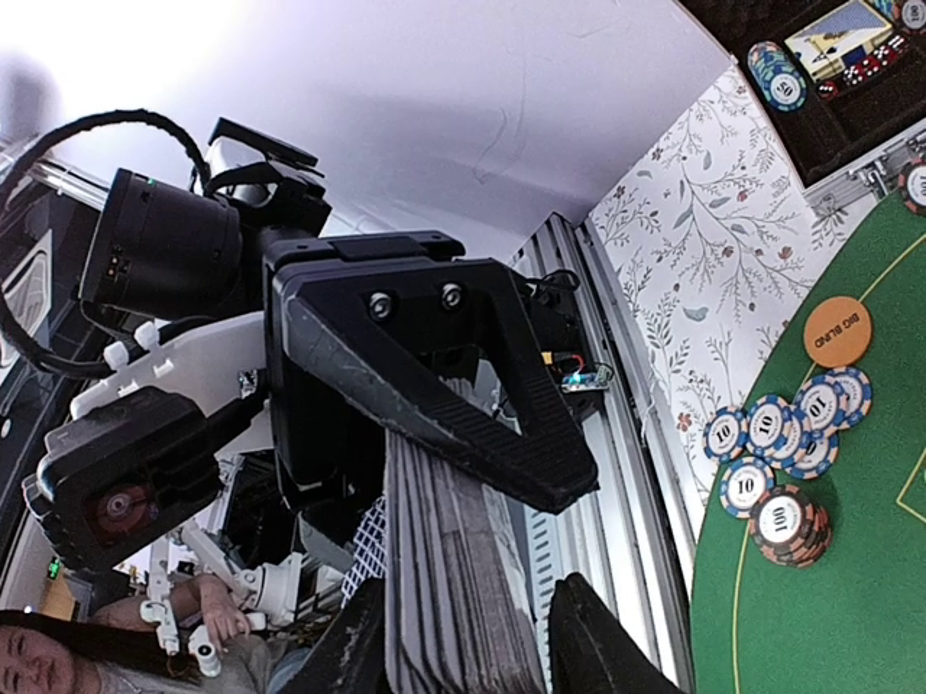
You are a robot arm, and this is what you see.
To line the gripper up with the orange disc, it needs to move 0.232 meters right.
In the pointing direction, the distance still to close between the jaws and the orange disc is 0.165 meters.
